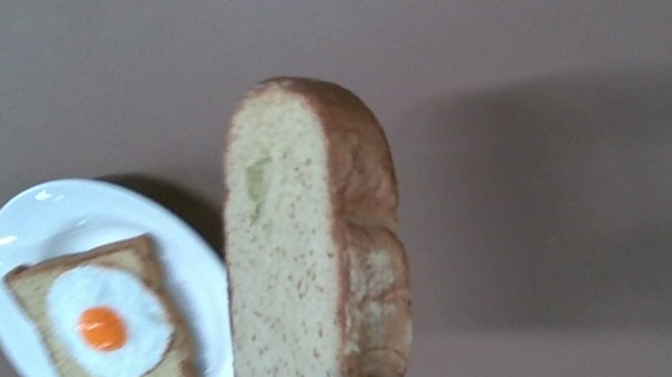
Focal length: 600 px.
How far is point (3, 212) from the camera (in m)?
0.41
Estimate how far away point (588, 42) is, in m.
0.31
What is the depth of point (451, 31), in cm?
32.4
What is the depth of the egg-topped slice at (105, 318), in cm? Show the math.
Real size ≈ 9.1 cm
Edges: (61, 274), (153, 366)
Size in pixels = √((153 - 61)² + (366 - 274)²) = 130 px
Depth = focal length · real size / size in pixels = 600 · 9.1 / 130 = 42.0 cm
